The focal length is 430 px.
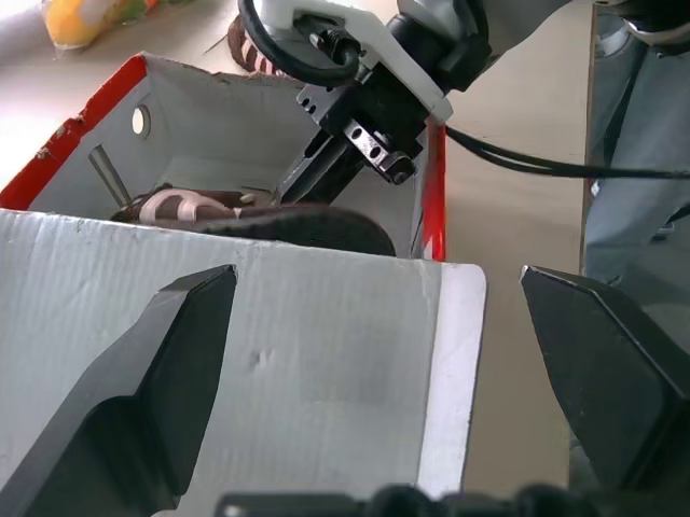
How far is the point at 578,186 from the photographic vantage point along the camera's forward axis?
0.302m

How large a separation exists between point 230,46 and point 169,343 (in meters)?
0.396

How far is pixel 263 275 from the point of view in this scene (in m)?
0.135

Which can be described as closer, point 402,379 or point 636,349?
point 636,349

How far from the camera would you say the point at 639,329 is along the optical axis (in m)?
0.068

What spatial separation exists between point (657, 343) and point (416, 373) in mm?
72

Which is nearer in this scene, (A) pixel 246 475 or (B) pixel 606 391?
(B) pixel 606 391

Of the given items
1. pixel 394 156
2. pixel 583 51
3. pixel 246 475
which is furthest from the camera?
pixel 583 51

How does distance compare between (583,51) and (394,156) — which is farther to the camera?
(583,51)

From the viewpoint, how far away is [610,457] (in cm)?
7.0

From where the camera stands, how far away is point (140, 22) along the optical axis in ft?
1.408

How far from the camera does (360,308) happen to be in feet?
0.434

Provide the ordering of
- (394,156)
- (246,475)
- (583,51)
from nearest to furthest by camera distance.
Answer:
(246,475)
(394,156)
(583,51)

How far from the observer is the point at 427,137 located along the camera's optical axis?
0.713 feet

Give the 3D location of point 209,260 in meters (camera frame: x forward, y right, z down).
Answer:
(0.136, -0.043, 0.000)

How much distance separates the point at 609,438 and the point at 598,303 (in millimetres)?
23

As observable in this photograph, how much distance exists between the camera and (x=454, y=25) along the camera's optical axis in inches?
7.16

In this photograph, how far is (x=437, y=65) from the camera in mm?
188

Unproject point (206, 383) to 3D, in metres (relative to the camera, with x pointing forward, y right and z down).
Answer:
(0.081, -0.027, 0.024)

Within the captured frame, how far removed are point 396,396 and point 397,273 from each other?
0.038 m

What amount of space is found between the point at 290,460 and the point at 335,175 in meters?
0.134

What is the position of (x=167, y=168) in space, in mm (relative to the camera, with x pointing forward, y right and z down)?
(284, -120, -63)

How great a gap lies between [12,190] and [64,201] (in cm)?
3.1
